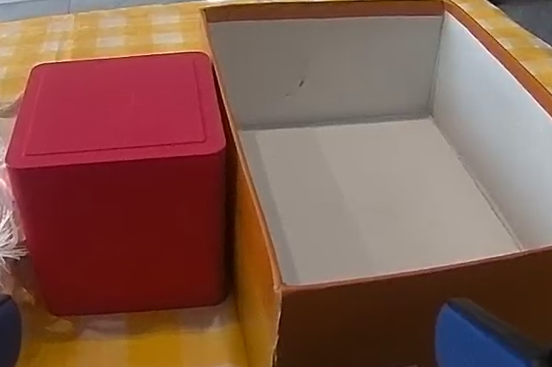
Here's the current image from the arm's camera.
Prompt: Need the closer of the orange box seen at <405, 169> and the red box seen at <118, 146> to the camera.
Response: The red box

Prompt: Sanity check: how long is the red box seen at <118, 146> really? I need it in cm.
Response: 15.8 cm

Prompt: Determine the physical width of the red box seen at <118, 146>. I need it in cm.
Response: 11.2 cm

